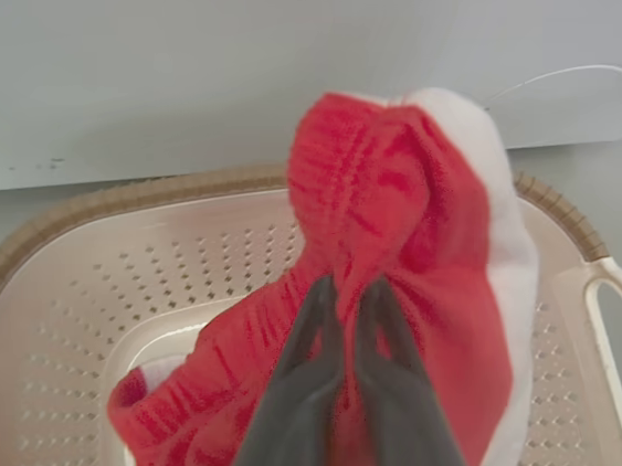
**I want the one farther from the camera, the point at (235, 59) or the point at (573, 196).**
The more distant is the point at (573, 196).

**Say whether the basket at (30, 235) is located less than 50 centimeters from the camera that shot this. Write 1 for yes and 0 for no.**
1

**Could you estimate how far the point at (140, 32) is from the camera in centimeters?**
That's 25.1 centimeters.

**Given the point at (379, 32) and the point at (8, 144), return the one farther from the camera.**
The point at (8, 144) sits farther back.

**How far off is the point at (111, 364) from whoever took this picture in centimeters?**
Its depth is about 33.0 centimeters.

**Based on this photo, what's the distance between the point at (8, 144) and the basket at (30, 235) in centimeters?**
It's about 11.7 centimeters.

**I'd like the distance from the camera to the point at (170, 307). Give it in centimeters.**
About 35.7 centimeters from the camera.

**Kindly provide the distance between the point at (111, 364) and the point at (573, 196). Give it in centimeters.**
About 37.2 centimeters.

